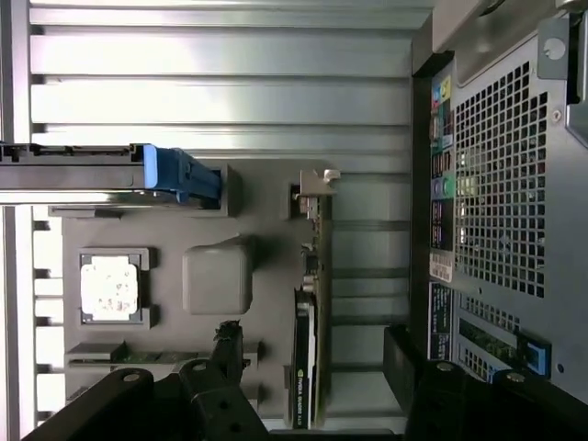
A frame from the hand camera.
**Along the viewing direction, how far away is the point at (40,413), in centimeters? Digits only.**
30.2

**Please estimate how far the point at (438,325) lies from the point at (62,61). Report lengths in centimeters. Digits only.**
37.4

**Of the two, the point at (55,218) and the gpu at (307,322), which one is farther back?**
point at (55,218)

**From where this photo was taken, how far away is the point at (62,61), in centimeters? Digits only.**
29.4

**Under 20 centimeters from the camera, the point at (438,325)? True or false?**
false

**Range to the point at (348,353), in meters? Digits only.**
0.304

